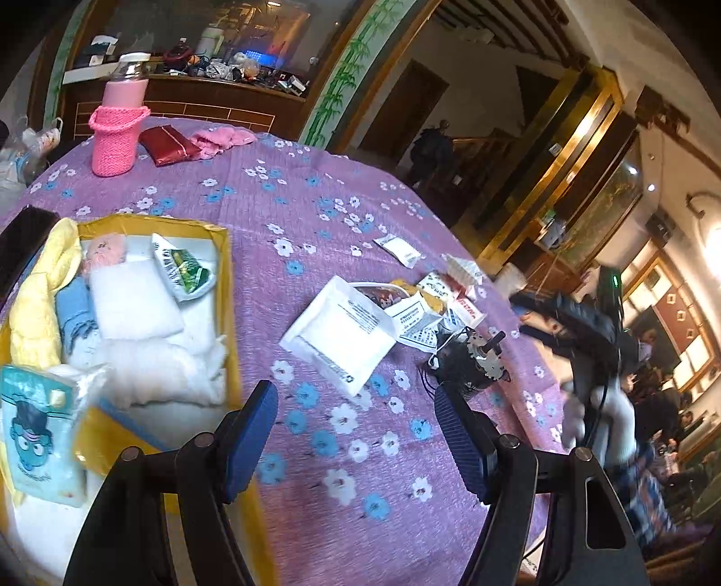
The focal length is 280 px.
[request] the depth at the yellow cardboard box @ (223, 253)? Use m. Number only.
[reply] 0.22
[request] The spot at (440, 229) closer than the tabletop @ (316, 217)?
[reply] No.
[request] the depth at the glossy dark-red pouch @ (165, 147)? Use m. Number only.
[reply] 0.32
